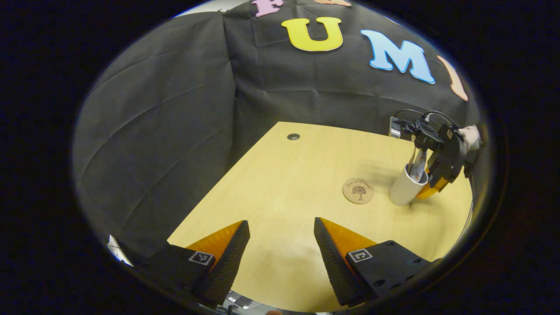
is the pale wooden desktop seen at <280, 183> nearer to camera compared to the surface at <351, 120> Yes.
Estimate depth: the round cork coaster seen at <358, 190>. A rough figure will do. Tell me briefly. The depth is 38 centimetres.
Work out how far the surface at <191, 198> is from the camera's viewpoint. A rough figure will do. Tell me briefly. Its depth is about 70 centimetres.
